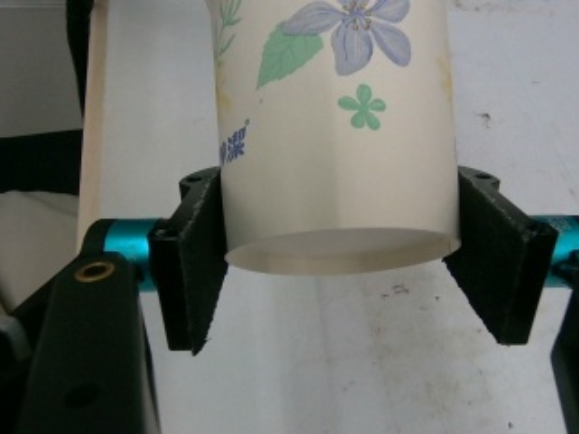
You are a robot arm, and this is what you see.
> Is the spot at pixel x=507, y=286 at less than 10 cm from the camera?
yes
